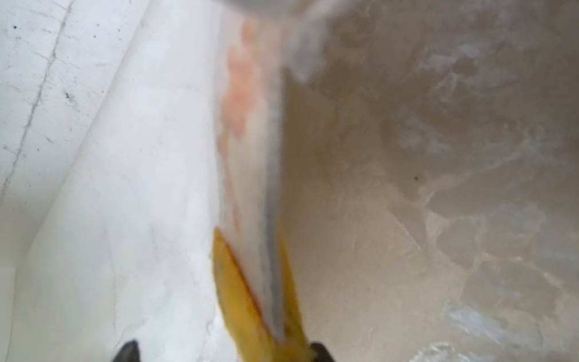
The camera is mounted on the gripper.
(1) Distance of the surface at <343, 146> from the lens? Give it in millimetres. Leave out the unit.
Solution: 196
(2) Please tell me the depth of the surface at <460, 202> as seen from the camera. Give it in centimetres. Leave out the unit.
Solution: 17.6
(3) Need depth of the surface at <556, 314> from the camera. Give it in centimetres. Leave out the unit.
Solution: 16.4
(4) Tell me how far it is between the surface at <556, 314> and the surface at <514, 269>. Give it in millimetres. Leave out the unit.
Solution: 18
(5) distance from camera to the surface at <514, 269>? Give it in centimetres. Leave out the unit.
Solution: 16.9
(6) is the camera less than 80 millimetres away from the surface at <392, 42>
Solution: No
